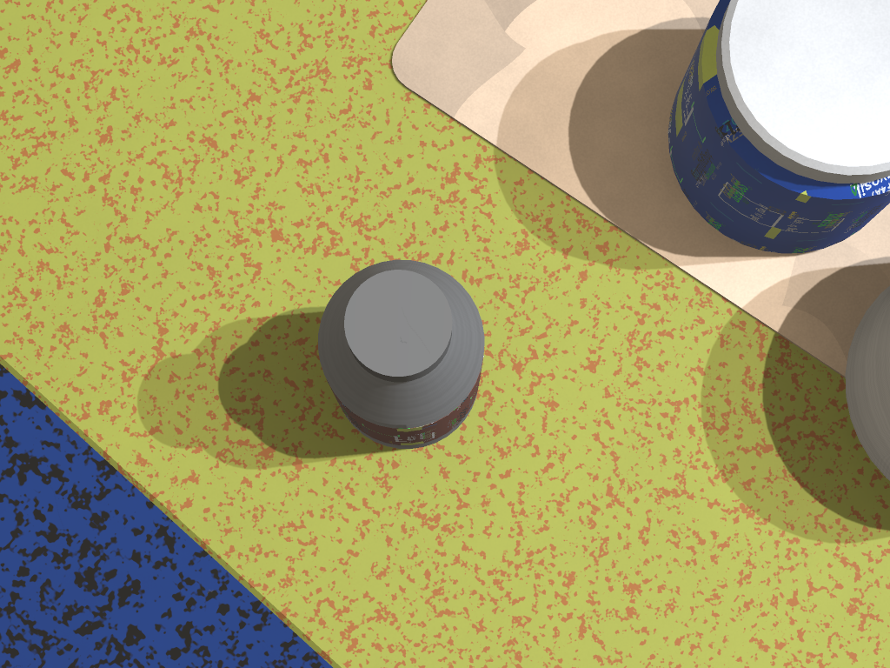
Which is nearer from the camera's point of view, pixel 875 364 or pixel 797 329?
pixel 875 364

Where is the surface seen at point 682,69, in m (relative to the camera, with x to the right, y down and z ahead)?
(0.083, -0.092, 0.663)

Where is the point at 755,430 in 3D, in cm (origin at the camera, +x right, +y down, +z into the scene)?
(10.5, 3.3, 64.7)

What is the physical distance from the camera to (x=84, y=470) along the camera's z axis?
1250 millimetres

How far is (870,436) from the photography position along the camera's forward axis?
628mm

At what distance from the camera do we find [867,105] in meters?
0.546

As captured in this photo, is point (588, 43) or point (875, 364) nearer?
point (875, 364)

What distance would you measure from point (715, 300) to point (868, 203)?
91mm

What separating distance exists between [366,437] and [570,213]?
0.343ft

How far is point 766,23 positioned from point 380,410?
0.158 metres

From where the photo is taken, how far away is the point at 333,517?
25.30 inches

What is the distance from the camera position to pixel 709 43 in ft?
1.862

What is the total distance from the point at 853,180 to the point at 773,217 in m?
0.050

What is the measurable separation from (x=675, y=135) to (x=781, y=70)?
89 millimetres

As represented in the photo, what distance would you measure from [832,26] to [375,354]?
16.2 centimetres

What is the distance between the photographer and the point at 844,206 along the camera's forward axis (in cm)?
57.3

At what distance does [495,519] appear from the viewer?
642 millimetres

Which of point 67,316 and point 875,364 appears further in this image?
point 67,316

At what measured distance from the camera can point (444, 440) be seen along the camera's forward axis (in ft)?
2.120

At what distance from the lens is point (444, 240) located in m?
0.656

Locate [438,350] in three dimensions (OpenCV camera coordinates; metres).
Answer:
(-0.002, 0.005, 0.527)
